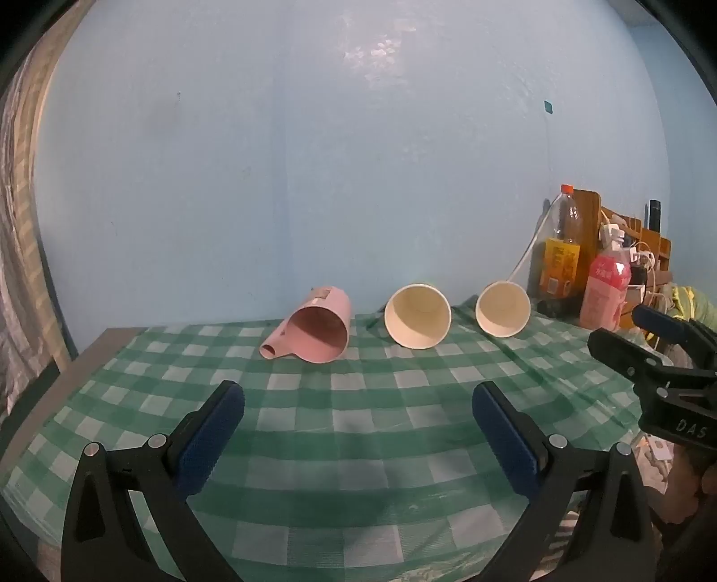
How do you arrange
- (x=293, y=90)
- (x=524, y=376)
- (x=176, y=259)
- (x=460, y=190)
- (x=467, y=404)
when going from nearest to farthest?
(x=467, y=404) → (x=524, y=376) → (x=293, y=90) → (x=176, y=259) → (x=460, y=190)

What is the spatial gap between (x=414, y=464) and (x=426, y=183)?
39.7 cm

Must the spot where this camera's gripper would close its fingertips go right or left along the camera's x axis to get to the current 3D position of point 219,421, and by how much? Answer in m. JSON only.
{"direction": "left", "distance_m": 0.047}

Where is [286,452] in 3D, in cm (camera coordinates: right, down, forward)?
(-5.5, 11.9, 18.8)

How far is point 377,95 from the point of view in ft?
1.12

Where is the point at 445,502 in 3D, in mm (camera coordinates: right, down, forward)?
(61, 137, 145)

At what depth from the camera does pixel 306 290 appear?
42.5 centimetres

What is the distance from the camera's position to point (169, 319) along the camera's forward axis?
382 millimetres

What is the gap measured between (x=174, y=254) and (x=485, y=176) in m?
0.54

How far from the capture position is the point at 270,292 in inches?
16.22

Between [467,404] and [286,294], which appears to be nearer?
[467,404]

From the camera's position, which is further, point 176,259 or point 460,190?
point 460,190

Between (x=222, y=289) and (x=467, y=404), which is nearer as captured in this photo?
(x=467, y=404)

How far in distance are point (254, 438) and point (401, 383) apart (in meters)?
0.16

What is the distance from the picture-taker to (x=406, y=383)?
0.922ft

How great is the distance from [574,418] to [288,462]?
27.6cm

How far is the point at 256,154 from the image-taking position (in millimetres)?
338

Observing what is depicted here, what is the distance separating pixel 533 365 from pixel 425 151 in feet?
1.18

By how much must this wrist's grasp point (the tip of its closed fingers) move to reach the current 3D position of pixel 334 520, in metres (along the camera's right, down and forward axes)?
(-0.014, 0.105, 0.004)

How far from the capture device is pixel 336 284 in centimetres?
43.4

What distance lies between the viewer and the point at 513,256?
1.642ft

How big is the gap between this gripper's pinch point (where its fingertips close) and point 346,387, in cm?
15.3

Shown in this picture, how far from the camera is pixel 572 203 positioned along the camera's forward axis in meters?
0.41

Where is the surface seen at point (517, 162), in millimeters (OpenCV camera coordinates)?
(322, -279, 431)

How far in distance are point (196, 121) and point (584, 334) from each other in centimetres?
71.5

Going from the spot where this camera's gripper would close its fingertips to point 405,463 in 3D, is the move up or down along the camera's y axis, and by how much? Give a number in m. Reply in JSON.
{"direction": "down", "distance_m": 0.088}

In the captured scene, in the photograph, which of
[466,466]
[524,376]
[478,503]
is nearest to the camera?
[478,503]
